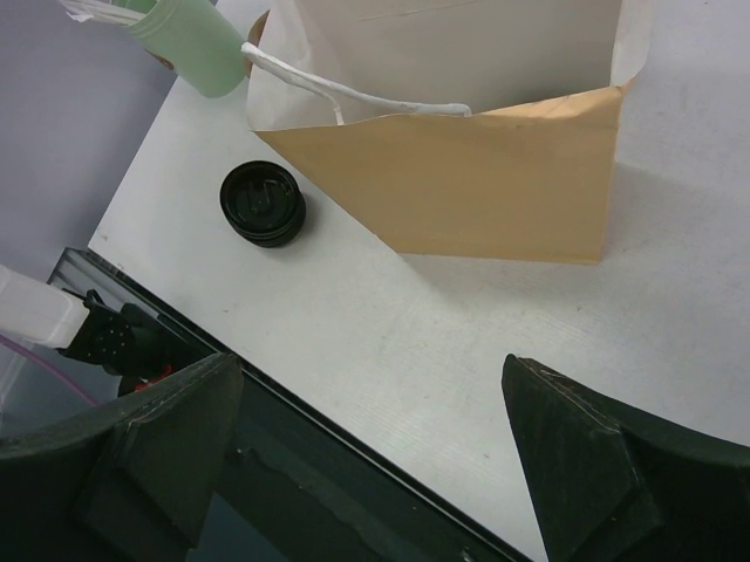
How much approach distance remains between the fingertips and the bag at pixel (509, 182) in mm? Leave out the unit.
150
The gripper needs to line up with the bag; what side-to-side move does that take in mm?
right by 88
